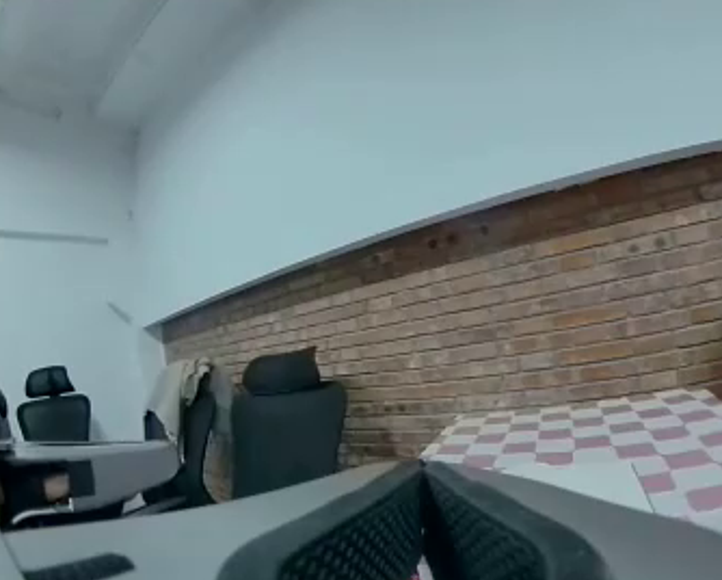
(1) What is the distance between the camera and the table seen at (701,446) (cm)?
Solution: 38.0 centimetres
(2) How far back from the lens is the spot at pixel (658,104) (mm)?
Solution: 599 millimetres
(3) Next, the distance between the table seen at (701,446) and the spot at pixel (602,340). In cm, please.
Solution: 45.7 centimetres
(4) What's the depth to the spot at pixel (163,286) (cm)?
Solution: 211.9 centimetres
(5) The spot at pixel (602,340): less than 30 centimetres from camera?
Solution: no
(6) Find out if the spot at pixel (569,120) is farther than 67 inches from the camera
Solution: no
